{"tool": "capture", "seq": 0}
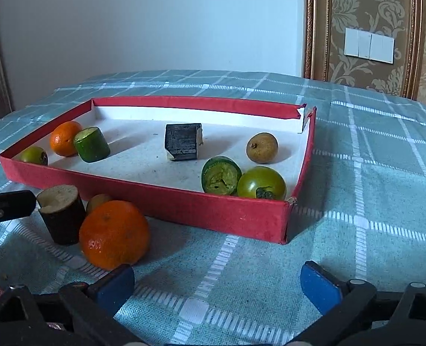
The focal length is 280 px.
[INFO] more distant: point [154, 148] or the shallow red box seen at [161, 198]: Point [154, 148]
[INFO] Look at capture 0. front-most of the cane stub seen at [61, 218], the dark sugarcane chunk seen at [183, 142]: The cane stub
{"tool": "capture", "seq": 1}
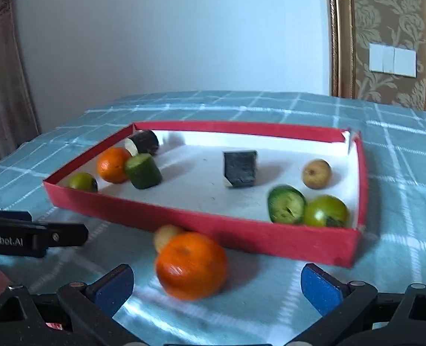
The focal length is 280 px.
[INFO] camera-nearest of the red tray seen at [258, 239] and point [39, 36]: The red tray seen at [258, 239]
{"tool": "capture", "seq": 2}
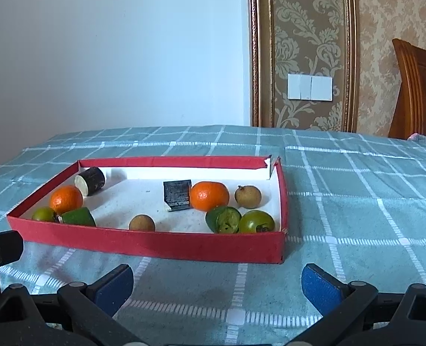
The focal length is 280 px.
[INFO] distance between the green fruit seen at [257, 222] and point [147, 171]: 0.224 m
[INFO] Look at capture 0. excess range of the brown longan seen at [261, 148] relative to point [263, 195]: 0.067 m
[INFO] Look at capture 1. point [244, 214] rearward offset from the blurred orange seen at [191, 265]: 0.088 m
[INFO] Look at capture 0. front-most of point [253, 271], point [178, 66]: Point [253, 271]
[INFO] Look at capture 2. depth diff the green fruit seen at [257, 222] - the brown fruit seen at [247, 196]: -0.067 m
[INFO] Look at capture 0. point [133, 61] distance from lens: 0.923 m
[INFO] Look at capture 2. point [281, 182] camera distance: 0.325 m
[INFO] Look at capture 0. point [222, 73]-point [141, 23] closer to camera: Point [222, 73]
